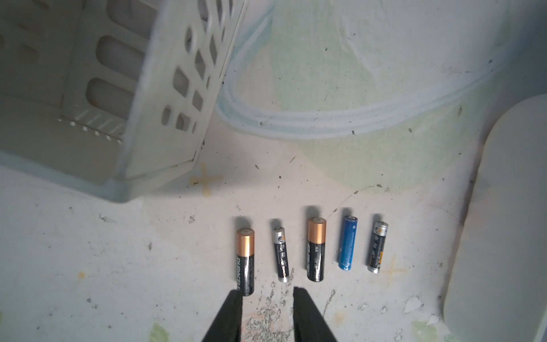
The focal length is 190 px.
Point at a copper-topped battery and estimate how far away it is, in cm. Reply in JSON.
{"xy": [316, 222], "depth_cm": 14.8}
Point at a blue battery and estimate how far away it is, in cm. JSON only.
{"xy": [350, 221], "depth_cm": 15.4}
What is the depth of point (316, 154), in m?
0.149
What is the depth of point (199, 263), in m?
0.152
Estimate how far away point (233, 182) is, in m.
0.144
